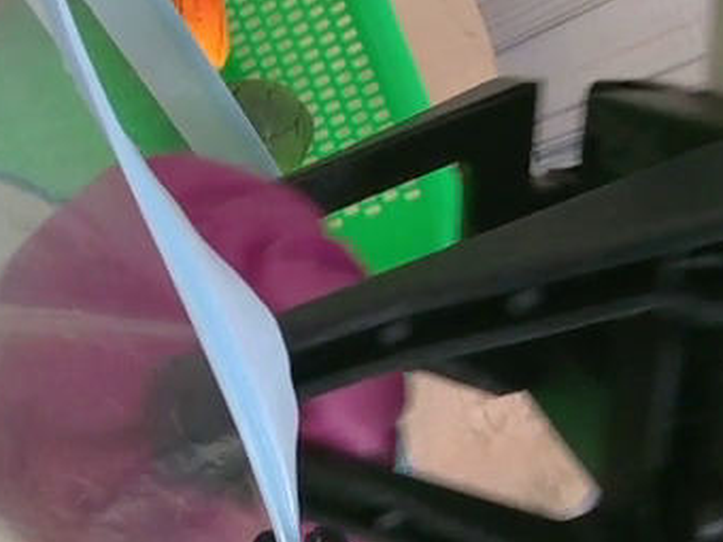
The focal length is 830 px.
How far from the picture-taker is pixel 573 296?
106 millimetres

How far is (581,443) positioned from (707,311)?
40mm

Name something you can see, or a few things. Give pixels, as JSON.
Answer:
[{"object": "zipper", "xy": [171, 228]}]

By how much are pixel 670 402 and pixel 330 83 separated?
0.344m

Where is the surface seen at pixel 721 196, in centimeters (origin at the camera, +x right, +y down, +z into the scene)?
(4.2, -0.9, 10.1)

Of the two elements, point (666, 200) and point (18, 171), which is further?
point (18, 171)

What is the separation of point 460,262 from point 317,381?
0.025 metres

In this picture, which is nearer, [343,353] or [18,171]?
[343,353]

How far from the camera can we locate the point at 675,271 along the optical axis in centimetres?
10.5

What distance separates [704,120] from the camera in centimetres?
13.3

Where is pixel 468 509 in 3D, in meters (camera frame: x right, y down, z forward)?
(0.015, 0.033, 0.116)

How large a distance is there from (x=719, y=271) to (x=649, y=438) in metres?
0.025

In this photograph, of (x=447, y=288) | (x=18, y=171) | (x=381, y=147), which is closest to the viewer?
(x=447, y=288)

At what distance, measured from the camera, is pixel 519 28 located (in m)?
0.770

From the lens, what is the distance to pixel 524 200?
0.547 feet

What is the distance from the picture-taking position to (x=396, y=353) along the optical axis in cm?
11.2

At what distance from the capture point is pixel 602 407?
5.01 inches

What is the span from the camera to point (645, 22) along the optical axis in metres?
0.713
